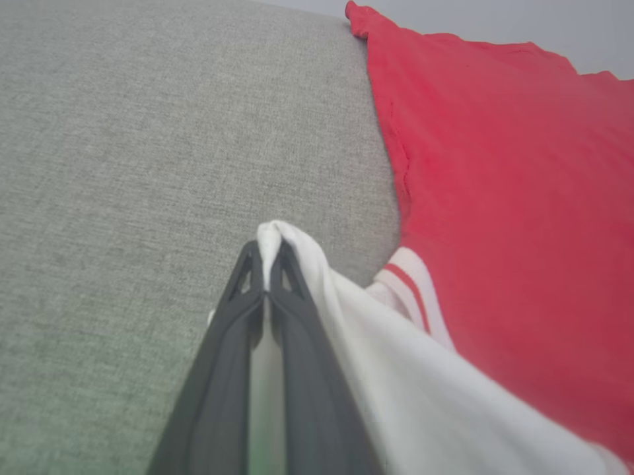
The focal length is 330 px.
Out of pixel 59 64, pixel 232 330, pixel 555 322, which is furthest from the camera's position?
pixel 59 64

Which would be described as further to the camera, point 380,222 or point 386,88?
point 386,88

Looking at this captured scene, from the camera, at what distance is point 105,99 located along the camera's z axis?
0.491 ft

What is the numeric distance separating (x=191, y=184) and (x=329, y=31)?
0.671ft

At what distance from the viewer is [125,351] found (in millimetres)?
93

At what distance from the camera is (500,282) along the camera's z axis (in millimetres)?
140

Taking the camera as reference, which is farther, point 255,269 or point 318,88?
point 318,88

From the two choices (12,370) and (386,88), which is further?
(386,88)

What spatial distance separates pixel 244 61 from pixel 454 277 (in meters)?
0.174

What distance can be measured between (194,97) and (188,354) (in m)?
0.133

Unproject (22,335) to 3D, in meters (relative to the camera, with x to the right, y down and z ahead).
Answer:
(-0.090, 0.031, 0.087)

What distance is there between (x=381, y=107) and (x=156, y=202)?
5.33 inches

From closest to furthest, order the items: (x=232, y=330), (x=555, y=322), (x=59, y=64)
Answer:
(x=232, y=330) → (x=555, y=322) → (x=59, y=64)

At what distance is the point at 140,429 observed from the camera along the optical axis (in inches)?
3.34

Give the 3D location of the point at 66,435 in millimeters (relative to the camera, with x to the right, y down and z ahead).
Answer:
(-68, 55, 79)

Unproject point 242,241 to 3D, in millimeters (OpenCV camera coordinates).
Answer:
(-29, 1, 121)

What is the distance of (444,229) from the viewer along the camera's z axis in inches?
5.85

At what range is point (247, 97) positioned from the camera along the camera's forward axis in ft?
0.568

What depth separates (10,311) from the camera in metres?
0.090

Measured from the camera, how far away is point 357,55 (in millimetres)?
236

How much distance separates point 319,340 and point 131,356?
6.3 centimetres

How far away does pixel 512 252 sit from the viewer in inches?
5.98
